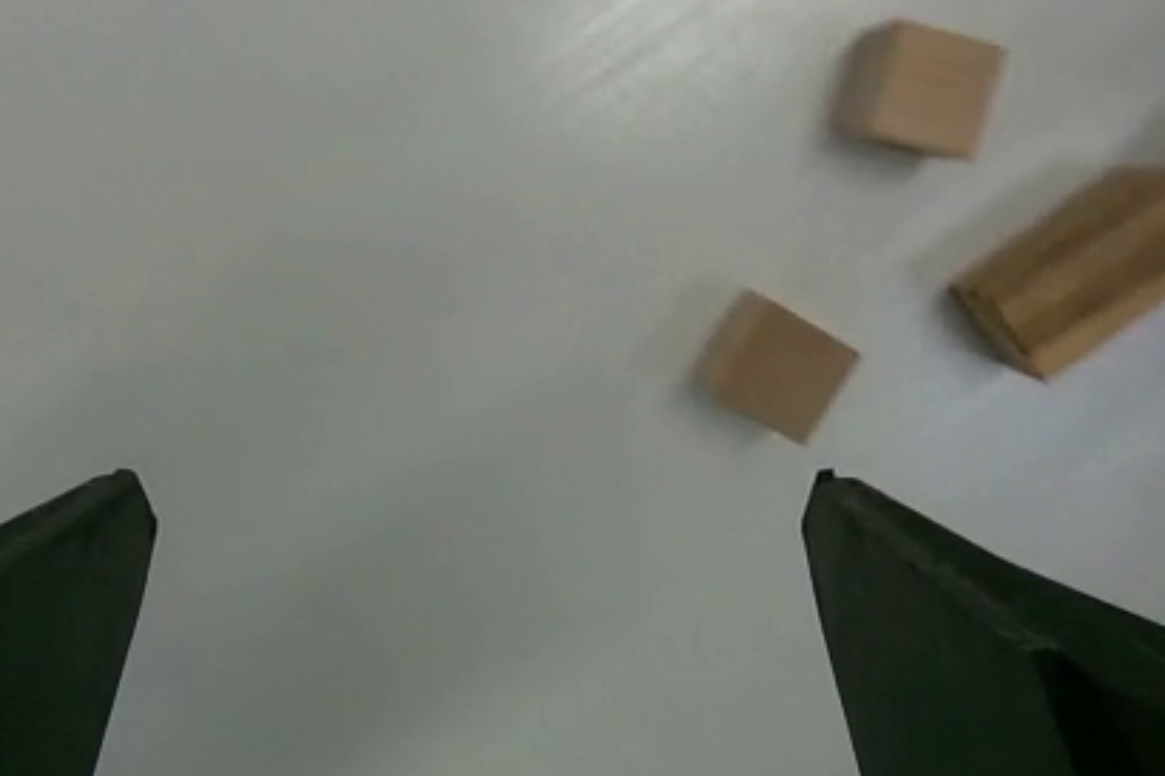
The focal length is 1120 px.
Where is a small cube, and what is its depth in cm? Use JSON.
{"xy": [919, 86], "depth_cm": 28.6}
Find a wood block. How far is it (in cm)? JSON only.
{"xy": [1126, 243], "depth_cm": 29.5}
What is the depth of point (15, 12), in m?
0.304
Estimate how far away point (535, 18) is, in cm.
30.8
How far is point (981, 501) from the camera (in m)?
0.337
